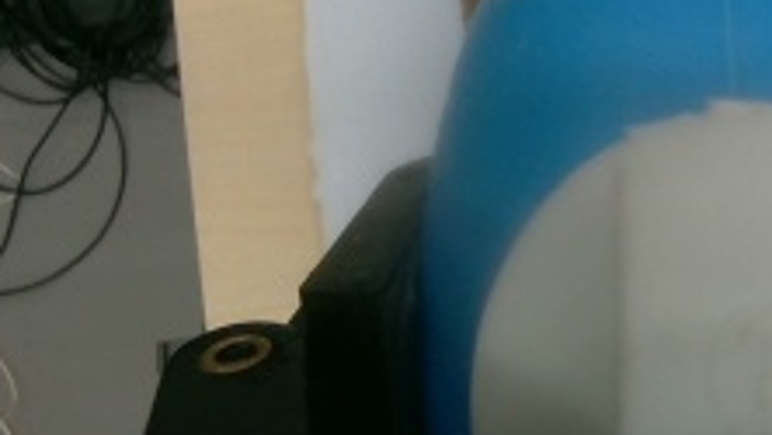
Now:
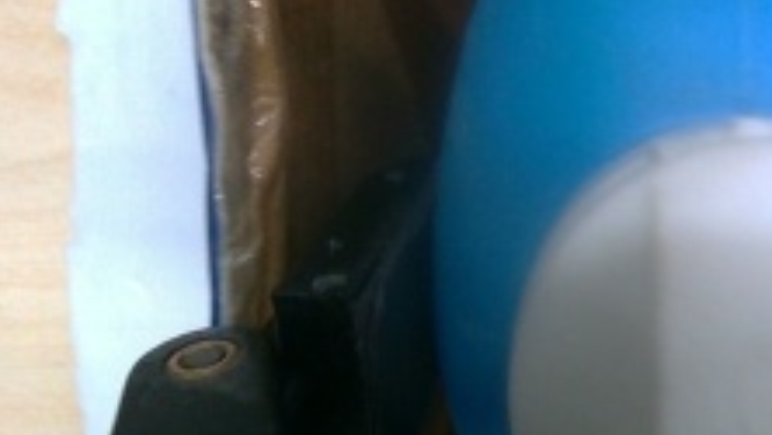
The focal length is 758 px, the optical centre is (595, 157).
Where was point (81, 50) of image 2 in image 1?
[325, 206]
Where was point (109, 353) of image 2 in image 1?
hidden
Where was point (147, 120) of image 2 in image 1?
hidden
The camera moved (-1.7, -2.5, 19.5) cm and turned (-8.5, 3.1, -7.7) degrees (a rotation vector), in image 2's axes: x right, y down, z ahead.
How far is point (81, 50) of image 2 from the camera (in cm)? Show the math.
Match in image 1: (325, 206)
Lens distortion: small
With the camera's turn undone = (325, 206) rotated by (8.5, -3.1, 7.7) degrees = (280, 53)
Parallax in x = 280 − 81 = 199 px
Pixels from centre = 280 − 595 = -315 px
Depth = (focal length × move right − pixels from centre × move ahead) ÷ parallax = (758 × (-1.7) − (-315) × 19.5) ÷ 199 = (-1288.6 − (-6142.5)) ÷ 199 = 4853.9 ÷ 199 = 24.4 cm
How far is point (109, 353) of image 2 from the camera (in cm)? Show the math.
Match in image 1: hidden, so can't triangulate
Estimated depth ≈ 26.3 cm
